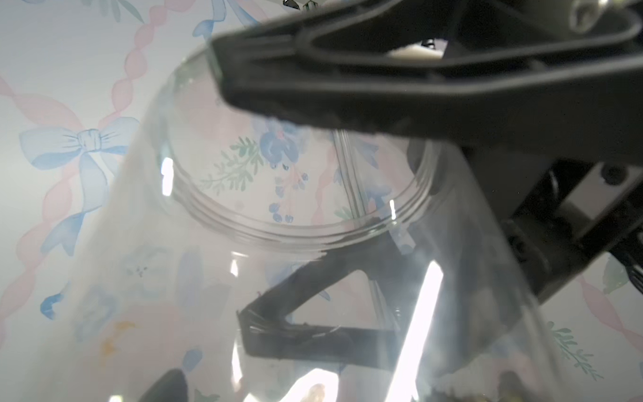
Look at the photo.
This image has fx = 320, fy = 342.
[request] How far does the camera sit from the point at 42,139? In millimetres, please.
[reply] About 441 mm from the camera.
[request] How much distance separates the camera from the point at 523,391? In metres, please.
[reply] Maybe 0.22 m.
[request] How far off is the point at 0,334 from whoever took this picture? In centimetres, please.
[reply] That's 39 cm.
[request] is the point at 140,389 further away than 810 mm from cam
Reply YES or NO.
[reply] NO
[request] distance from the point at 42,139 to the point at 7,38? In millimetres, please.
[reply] Roughly 122 mm in a straight line.
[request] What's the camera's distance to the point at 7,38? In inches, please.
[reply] It's 17 in away.
